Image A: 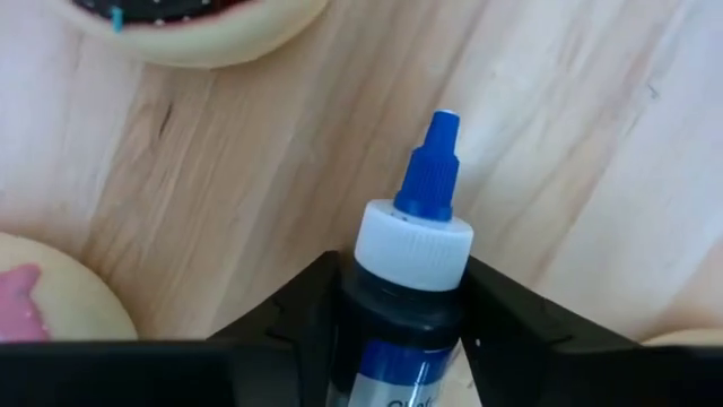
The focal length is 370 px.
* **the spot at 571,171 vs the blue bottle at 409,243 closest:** blue bottle at 409,243
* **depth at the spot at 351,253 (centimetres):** 11.3
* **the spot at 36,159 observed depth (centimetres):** 10.6
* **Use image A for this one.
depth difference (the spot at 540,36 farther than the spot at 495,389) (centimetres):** 2.4
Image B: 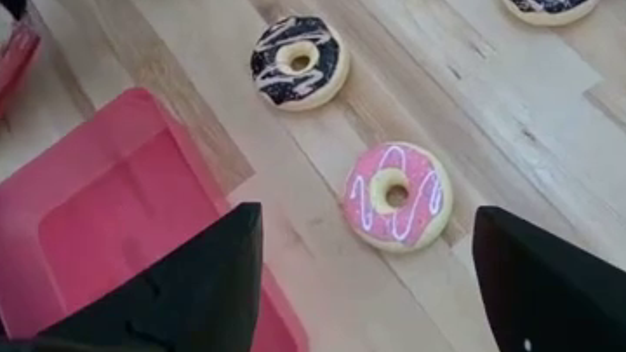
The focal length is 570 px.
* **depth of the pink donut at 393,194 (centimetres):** 43.4
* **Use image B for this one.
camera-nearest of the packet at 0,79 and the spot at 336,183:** spot at 336,183
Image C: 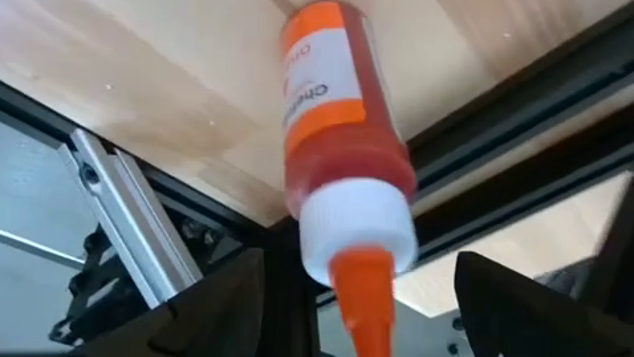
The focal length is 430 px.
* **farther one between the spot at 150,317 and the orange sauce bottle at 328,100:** orange sauce bottle at 328,100
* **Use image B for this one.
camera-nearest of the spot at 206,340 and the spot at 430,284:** spot at 206,340
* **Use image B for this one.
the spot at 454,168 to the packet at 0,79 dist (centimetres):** 44.8
